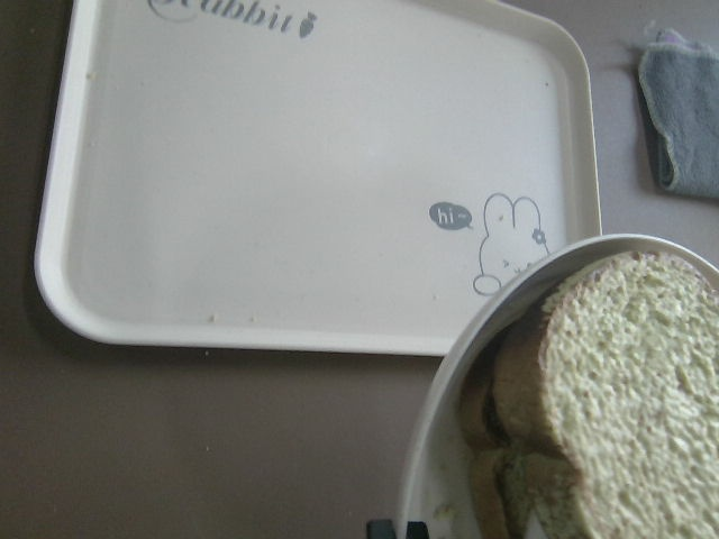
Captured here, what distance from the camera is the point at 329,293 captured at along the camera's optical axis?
27.3 centimetres

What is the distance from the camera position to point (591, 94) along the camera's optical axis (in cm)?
37.7

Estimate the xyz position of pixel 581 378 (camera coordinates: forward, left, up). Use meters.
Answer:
(0.160, -0.068, -0.033)

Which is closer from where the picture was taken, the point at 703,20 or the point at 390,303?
the point at 390,303

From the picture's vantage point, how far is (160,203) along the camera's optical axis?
0.822ft

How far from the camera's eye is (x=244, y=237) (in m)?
0.26

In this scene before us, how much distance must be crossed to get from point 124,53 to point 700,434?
0.29 metres

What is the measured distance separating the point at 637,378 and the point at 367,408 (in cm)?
13.8

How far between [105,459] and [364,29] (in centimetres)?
26.7

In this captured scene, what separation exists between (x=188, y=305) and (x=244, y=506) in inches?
3.78

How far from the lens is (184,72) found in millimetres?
267

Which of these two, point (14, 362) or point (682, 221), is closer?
point (14, 362)

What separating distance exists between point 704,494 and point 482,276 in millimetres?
167

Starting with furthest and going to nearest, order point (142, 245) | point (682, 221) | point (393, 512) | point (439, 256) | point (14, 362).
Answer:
point (682, 221)
point (439, 256)
point (393, 512)
point (142, 245)
point (14, 362)

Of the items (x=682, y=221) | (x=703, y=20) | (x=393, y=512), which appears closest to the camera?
(x=393, y=512)

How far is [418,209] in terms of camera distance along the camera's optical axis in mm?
304

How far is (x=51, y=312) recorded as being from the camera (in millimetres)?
225

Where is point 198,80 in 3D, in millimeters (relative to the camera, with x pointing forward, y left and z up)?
(269, 83, 99)

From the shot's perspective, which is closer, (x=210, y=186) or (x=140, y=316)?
(x=140, y=316)

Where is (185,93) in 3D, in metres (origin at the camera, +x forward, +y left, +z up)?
(0.265, 0.088, 0.091)

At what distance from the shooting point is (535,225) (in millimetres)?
334

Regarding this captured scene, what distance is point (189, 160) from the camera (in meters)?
0.26

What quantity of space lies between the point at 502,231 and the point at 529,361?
0.17m
